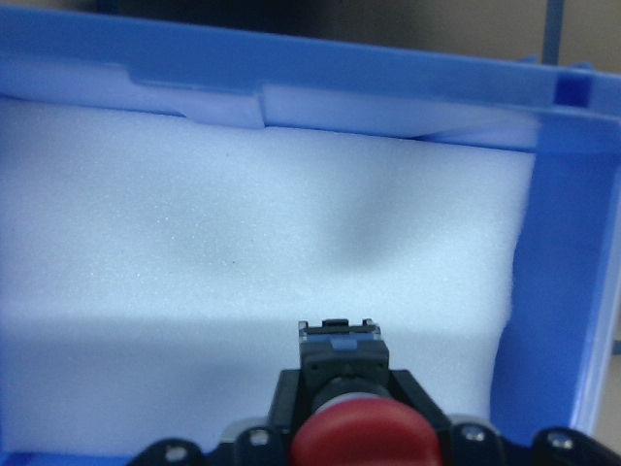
Which is nearer to the camera, would you say: the surface at column 124, row 57 or the surface at column 471, row 184?
A) the surface at column 124, row 57
B) the surface at column 471, row 184
Answer: A
How far does the surface at column 512, row 232 lie from the point of view of this shot?
A) 4.3 cm
B) 7.7 cm
C) 13.5 cm
D) 23.9 cm
Answer: D
Measure the straight-line distance from the surface at column 512, row 232 to the surface at column 113, row 241.
A) 20.3 cm
B) 10.4 cm
Answer: A
Please report the distance between the lens and the surface at column 113, row 241.
A) 21.7 cm
B) 45.9 cm
Answer: A
Of the surface at column 35, row 230 and the surface at column 5, row 28, which has the smaller depth?
A) the surface at column 35, row 230
B) the surface at column 5, row 28
Answer: B
